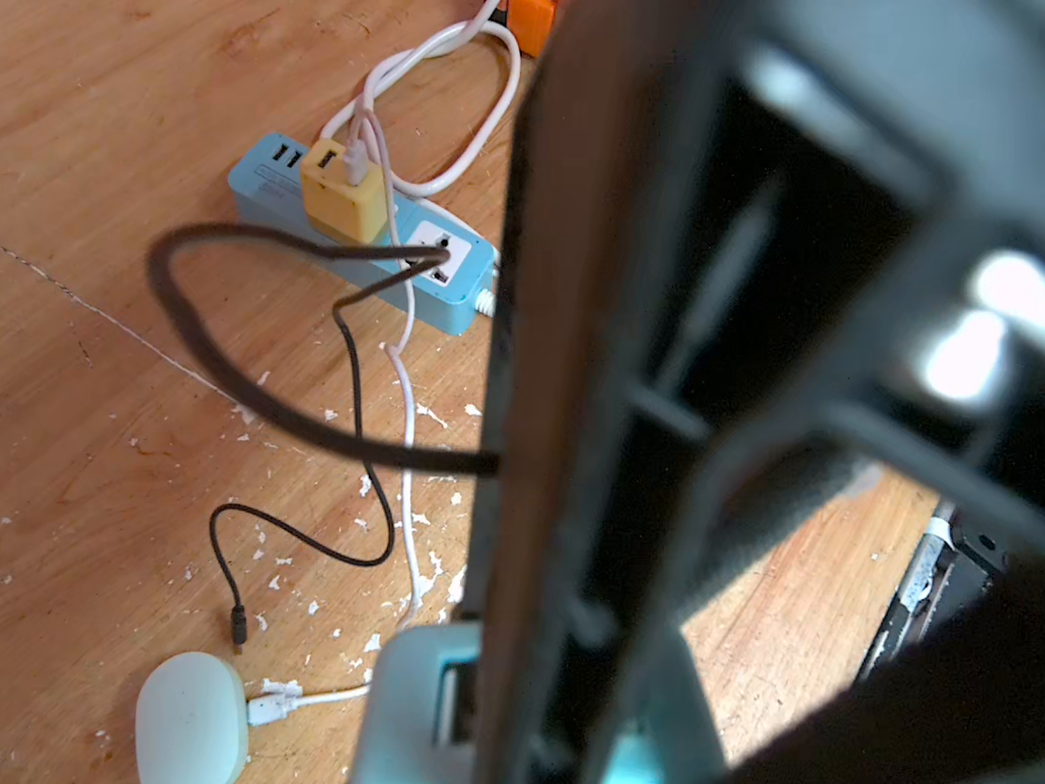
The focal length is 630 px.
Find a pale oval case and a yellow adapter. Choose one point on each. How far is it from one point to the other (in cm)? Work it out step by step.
Pale oval case: pixel (189, 730), depth ≈ 27.0 cm
Yellow adapter: pixel (344, 196), depth ≈ 32.8 cm
Gap across the image ≈ 23.9 cm
Depth gap = 32.8 - 27.0 = 5.8 cm
Distance = √(gap across the image² + depth gap²) = √(23.9² + 5.8²) = 24.6 cm
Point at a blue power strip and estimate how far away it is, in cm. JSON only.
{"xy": [454, 304], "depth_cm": 36.3}
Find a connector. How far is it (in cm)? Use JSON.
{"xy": [270, 702], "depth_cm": 29.3}
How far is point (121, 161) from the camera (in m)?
0.402
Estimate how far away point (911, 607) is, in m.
0.370
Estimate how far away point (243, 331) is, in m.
0.370
